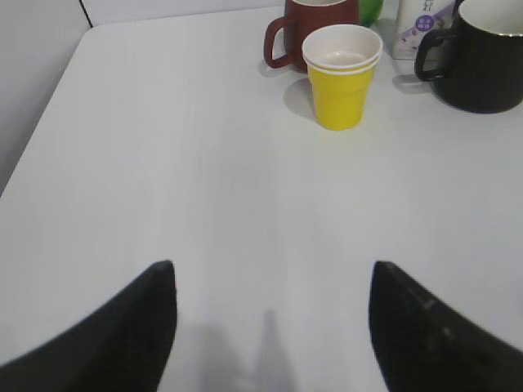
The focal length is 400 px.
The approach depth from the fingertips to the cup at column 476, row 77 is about 12in.
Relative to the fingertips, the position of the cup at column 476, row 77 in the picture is higher.
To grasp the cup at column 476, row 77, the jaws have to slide right.
